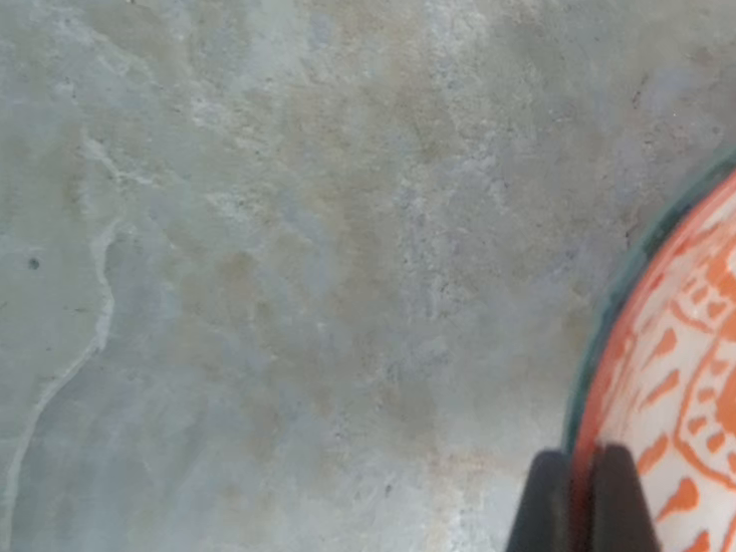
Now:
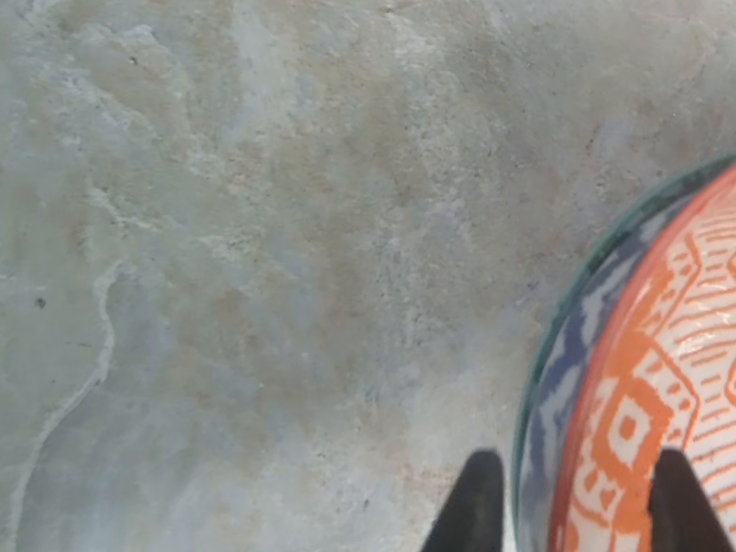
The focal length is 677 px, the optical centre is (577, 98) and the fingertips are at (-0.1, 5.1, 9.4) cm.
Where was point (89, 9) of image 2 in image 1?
out of view
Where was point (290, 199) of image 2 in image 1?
[303, 154]
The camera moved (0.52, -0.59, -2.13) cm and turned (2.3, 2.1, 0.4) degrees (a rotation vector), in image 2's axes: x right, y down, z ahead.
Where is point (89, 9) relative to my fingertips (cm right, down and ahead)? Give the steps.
Match in image 1: out of view, so can't triangulate
Estimated depth ≈ 18.1 cm
Right of the camera ≈ -13.0 cm
Down from the camera ≈ -2.2 cm
Offset = (right, down, depth) − fingertips = (-13.0, -2.2, 18.1) − (-0.1, 5.1, 9.4) = (-12.9, -7.3, 8.7) cm
Would closing now pinch that exact spot? no
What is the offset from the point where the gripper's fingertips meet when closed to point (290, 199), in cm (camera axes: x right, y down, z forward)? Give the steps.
Match in image 1: (303, 154)
Lens distortion: small
Without the rotation = (303, 154) rotated by (-2.3, -2.1, -0.4) degrees = (273, 185)
Disparity in x = 273 − 290 = -17 px
Pixels from centre = 273 − 577 = -304 px
Depth = (focal length × move right − pixels from centre × move ahead) ÷ disparity = (677 × 0.52 − (-304) × (-2.13)) ÷ (-17) = (352.04 − 647.52) ÷ (-17) = -295.48 ÷ (-17) = 17.4 cm
Right of the camera ≈ -7.4 cm
Down from the camera ≈ 2.4 cm
Offset = (right, down, depth) − fingertips = (-7.4, 2.4, 17.4) − (-0.1, 5.1, 9.4) = (-7.3, -2.7, 8.0) cm
Would closing now pinch that exact spot? no
